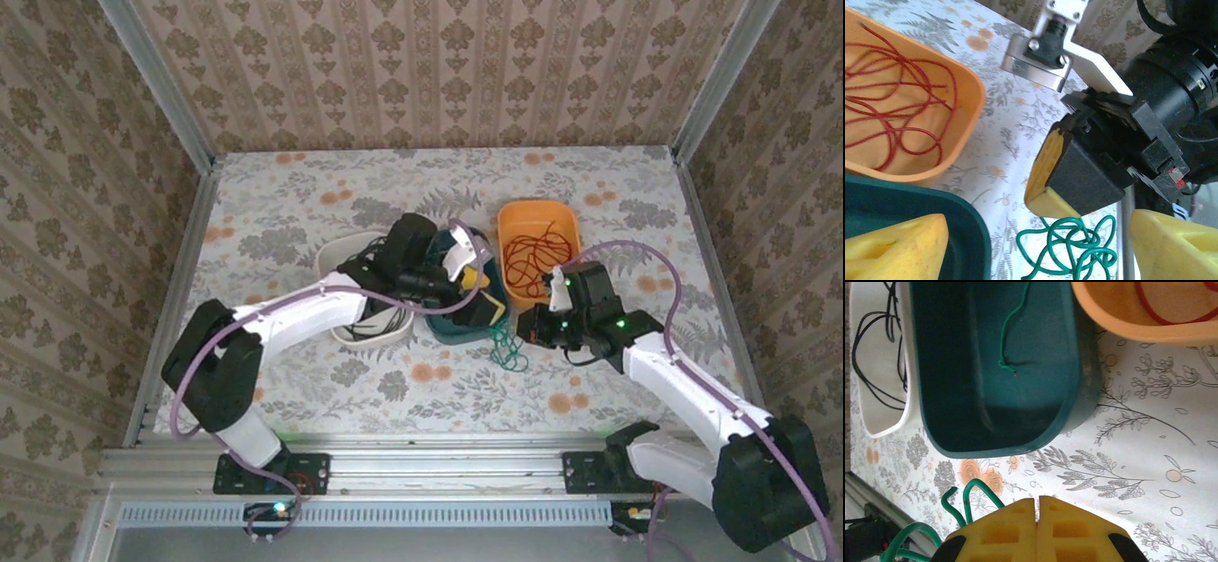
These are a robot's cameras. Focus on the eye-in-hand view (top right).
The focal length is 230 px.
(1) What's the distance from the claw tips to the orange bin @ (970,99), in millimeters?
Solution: ~225 millimeters
